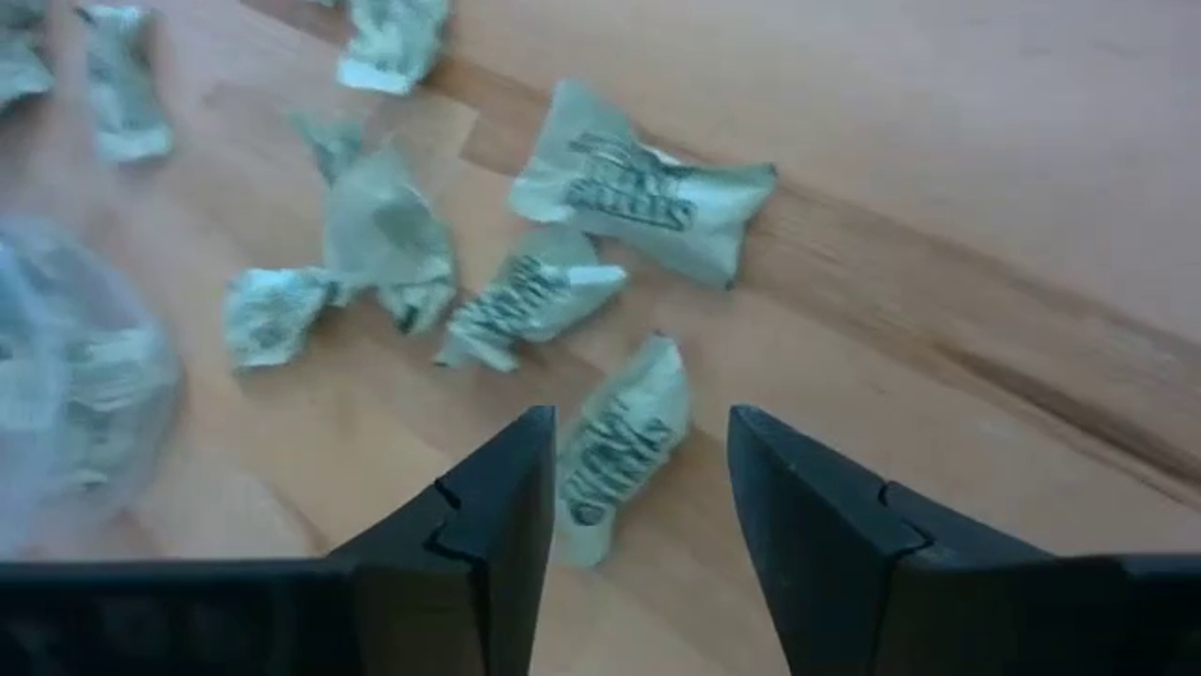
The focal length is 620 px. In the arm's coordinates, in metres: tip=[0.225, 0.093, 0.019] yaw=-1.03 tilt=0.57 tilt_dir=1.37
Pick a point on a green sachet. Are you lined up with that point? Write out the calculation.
Green sachet: pixel (607, 186)
Where the gripper would land: (705, 419)
Offset right in the picture ≈ -0.021 m
Offset up in the picture ≈ 0.053 m
Picture right, in the arm's axes = (cos(yaw), sin(yaw)) = (cos(-1.03), sin(-1.03)) = (0.515, -0.857)
Picture up, in the arm's axes = (-sin(yaw), cos(yaw)) = (0.857, 0.515)
Move = offset right × picture right + offset up × picture up = -0.021 × (0.515, -0.857) + 0.053 × (0.857, 0.515) = (0.035, 0.045) m
Goal = tip + move = (0.225, 0.093) + (0.035, 0.045) = (0.260, 0.138) m
Length of the move = √(0.035² + 0.045²) = 0.057 m
Lined up (within 0.02 m)? 0.057 ≥ 0.02, so no
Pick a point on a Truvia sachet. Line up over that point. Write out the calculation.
Truvia sachet: pixel (136, 138)
Where the gripper would land: (705, 419)
Offset right in the picture ≈ -0.204 m
Offset up in the picture ≈ 0.091 m
Picture right, in the arm's axes = (cos(yaw), sin(yaw)) = (cos(-1.03), sin(-1.03)) = (0.515, -0.857)
Picture up, in the arm's axes = (-sin(yaw), cos(yaw)) = (0.857, 0.515)
Move = offset right × picture right + offset up × picture up = -0.204 × (0.515, -0.857) + 0.091 × (0.857, 0.515) = (-0.027, 0.222) m
Goal = tip + move = (0.225, 0.093) + (-0.027, 0.222) = (0.198, 0.315) m
Length of the move = √((-0.027)² + 0.222²) = 0.224 m
Lined up before moving (within 0.02 m)? 0.224 ≥ 0.02, so no
